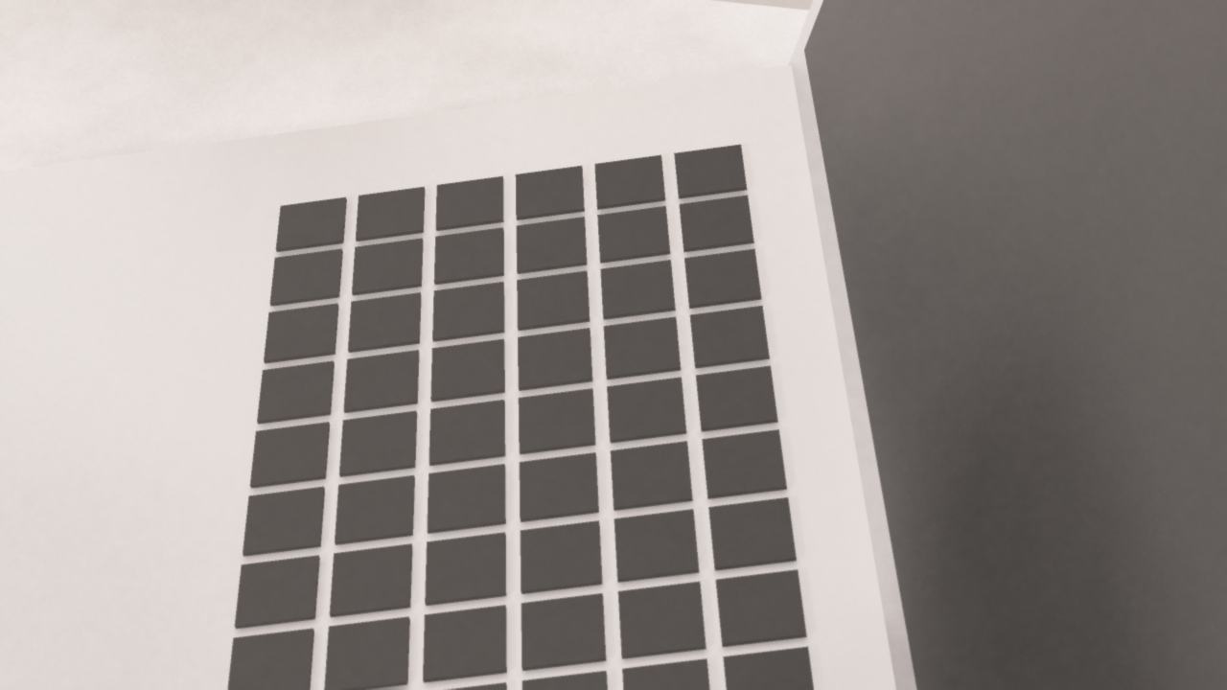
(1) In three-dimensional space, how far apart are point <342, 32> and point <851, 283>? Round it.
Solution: I'd say 0.20 m.
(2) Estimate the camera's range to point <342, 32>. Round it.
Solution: I'd say 0.60 m.
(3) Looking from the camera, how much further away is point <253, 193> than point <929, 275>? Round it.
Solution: Approximately 0.12 m.
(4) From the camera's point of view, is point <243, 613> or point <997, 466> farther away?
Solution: I'd go with point <243, 613>.
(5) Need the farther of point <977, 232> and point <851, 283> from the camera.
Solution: Point <851, 283> is more distant.
